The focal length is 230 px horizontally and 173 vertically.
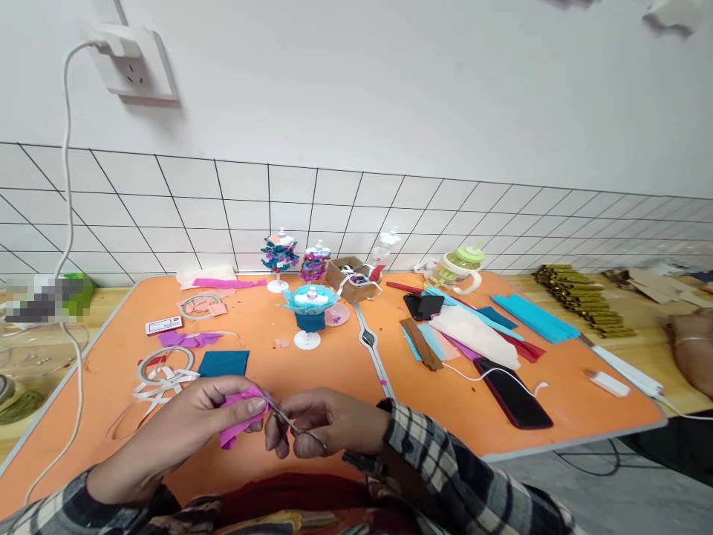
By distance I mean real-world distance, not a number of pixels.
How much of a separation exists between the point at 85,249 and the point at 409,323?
2.865 feet

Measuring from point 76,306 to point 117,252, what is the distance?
0.704ft

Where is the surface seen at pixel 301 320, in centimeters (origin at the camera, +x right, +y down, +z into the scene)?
(-10.6, 13.3, 42.6)

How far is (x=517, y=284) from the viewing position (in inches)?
38.34

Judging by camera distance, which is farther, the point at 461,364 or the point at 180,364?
the point at 461,364

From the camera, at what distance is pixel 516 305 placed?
2.679ft

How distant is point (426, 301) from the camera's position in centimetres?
65.1

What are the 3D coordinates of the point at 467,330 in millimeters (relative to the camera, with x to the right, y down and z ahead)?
(280, 215, 640)

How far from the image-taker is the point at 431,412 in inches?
18.58

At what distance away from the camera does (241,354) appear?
1.524 feet

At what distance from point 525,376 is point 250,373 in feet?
2.119

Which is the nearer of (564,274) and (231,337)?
(231,337)

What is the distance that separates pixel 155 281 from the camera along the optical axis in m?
0.562

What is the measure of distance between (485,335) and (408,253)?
0.364 m

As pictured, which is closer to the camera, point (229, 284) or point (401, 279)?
point (229, 284)

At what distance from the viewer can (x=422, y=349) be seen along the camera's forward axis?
22.39 inches

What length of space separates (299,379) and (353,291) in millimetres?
316

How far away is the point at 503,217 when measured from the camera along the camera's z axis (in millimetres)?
754

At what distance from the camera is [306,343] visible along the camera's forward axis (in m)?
0.526

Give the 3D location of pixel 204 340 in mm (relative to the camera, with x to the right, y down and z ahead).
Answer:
(-338, 214, 468)

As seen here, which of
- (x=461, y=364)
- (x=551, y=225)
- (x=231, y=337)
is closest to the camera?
(x=231, y=337)

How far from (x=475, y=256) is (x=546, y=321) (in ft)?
1.224

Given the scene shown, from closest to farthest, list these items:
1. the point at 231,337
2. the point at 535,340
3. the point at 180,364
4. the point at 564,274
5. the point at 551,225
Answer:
the point at 180,364, the point at 231,337, the point at 535,340, the point at 551,225, the point at 564,274
